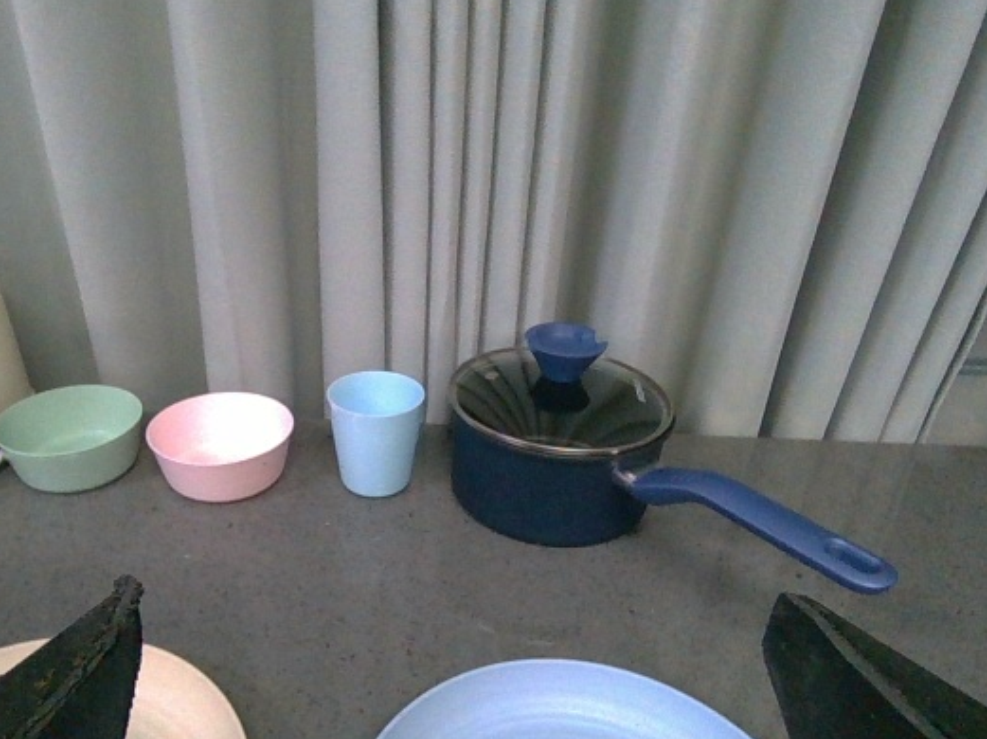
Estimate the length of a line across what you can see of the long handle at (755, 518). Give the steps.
Real size ~ 15.6 cm
Edges: (645, 472), (896, 578)
Apparent size = sqrt((896 - 645)**2 + (578 - 472)**2) = 272 px
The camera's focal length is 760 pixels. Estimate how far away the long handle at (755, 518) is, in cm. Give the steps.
Distance from the camera = focal length * real size / apparent size = 760 * 15.6 / 272 = 43.6 cm
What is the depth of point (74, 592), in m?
0.508
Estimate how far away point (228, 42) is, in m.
0.550
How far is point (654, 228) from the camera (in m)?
0.598
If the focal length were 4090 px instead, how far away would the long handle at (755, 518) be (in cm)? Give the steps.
Distance from the camera = focal length * real size / apparent size = 4090 * 15.6 / 272 = 234.6 cm
